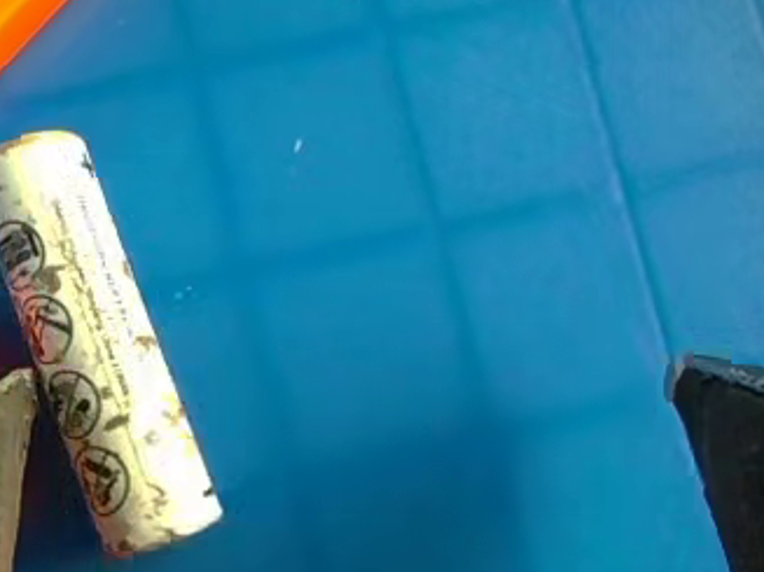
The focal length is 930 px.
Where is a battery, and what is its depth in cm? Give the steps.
Position in the image: (87, 328)
Opposite edges: (16, 138), (167, 543)
Apparent size = √((167 - 16)² + (543 - 138)²) = 432 px
Actual size ≈ 4.6 cm
Depth = focal length × actual size / apparent size = 930 × 4.6 / 432 = 9.9 cm
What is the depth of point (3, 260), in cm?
9.9
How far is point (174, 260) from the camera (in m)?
0.113
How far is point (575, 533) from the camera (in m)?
0.111
